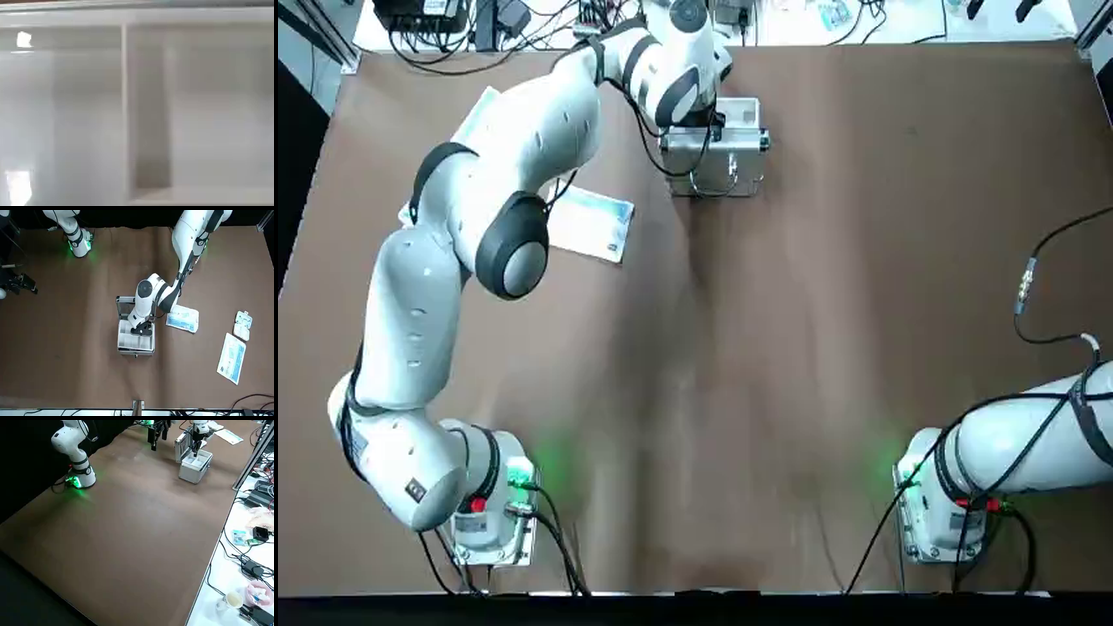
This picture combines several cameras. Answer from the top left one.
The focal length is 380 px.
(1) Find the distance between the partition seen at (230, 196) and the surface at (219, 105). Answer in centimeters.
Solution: 4.3 centimeters
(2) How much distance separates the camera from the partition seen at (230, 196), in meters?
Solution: 0.174 meters
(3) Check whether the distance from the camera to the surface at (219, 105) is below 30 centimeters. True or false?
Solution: true
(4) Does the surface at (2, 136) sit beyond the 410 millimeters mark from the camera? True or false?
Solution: false
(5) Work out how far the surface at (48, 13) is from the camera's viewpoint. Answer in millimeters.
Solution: 147 millimeters
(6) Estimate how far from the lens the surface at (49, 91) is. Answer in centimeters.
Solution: 17.8 centimeters
